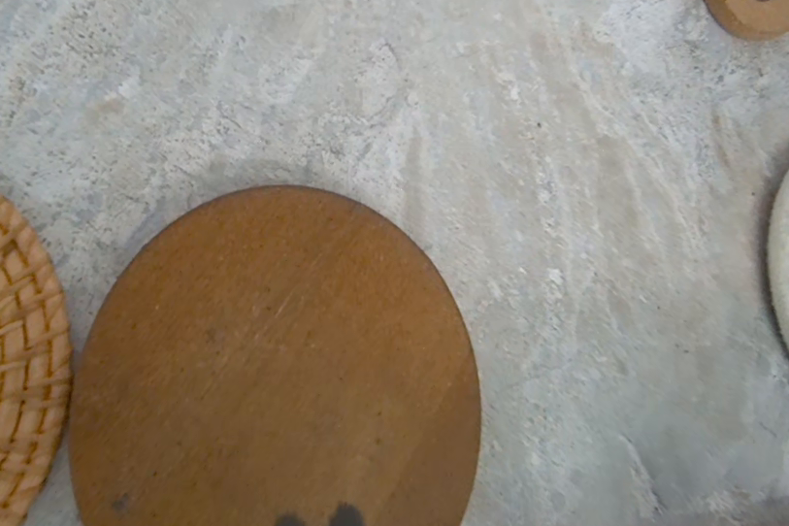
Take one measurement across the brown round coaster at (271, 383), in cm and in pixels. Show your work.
Actual size ≈ 10.8 cm
Opposite edges: (72, 477), (473, 354)
Size in the image = √((473 − 72)² + (477 − 354)²) = 419 px
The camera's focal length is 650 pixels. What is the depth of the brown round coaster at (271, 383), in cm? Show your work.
Depth = focal length × actual size ÷ size in the image = 650 × 10.8 ÷ 419 = 16.8 cm
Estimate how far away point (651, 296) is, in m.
0.223
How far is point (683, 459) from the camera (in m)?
0.213
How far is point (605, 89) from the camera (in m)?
0.238
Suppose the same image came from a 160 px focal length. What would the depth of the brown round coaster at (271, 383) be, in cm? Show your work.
Depth = focal length × actual size ÷ size in the image = 160 × 10.8 ÷ 419 = 4.1 cm
